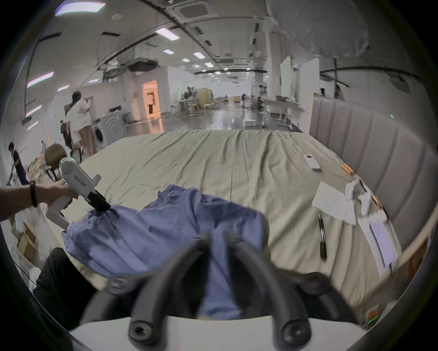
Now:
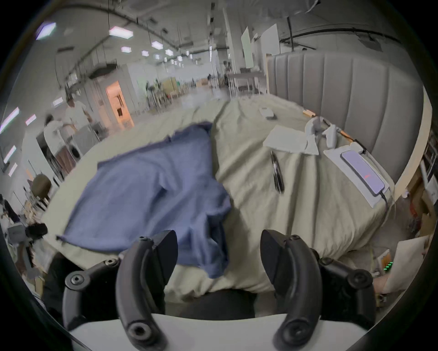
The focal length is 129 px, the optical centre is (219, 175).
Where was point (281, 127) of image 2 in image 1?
[326, 185]
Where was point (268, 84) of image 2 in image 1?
[308, 123]
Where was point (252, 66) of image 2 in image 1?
[288, 95]
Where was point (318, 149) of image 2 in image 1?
[355, 217]
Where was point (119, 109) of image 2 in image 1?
[150, 106]
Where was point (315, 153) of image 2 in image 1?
[353, 223]
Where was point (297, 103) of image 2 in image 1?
[336, 154]
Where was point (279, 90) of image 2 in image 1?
[320, 134]
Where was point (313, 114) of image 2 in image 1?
[351, 171]
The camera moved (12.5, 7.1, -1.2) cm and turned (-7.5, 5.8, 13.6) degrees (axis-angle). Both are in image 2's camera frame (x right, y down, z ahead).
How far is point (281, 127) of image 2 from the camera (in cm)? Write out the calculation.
Match in image 1: (326, 185)
Lens distortion: too large to triangulate
Depth by eye ≈ 42.8 cm
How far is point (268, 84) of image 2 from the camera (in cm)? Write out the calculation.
Match in image 1: (308, 123)
Lens distortion: too large to triangulate
Depth by eye ≈ 87.2 cm
